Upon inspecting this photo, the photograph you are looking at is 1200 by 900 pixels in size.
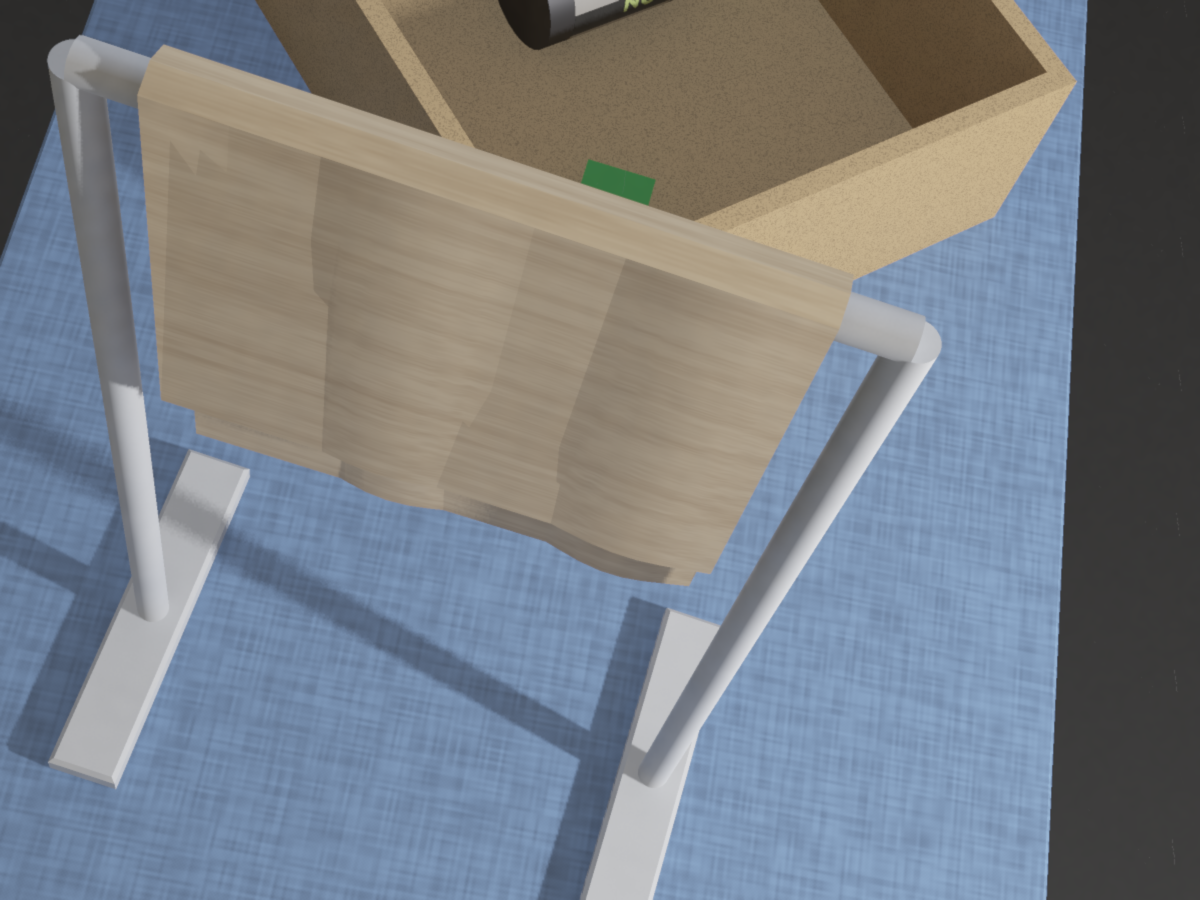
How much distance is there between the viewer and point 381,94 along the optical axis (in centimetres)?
90.6

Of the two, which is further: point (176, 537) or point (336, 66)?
point (336, 66)

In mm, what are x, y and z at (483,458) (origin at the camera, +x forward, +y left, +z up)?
(611, 37, -3)

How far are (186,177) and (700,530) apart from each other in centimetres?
19.8

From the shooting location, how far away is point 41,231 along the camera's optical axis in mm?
941

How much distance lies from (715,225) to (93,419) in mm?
307

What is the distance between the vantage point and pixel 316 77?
98.4 cm

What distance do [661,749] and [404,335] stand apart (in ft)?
1.012

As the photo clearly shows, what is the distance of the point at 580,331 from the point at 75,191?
15.3 cm

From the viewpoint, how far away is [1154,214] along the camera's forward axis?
2.039 m

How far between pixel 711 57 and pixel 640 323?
0.564 metres

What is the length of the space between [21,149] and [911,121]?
1.099 metres

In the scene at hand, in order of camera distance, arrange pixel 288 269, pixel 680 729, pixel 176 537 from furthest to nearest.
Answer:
pixel 176 537
pixel 680 729
pixel 288 269

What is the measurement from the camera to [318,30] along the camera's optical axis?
0.950 meters

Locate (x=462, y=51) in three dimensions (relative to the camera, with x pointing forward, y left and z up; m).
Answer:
(1.027, 0.074, 0.215)

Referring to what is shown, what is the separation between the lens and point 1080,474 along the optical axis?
187.9 centimetres

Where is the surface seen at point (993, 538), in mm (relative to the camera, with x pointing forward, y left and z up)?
(947, -196, -44)

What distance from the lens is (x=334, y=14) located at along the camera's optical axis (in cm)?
91.9

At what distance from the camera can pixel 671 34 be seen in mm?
1054

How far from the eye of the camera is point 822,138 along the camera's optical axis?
103.8cm

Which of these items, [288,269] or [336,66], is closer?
[288,269]

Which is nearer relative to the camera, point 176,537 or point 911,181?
point 176,537

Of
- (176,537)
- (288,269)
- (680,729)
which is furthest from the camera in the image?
(176,537)
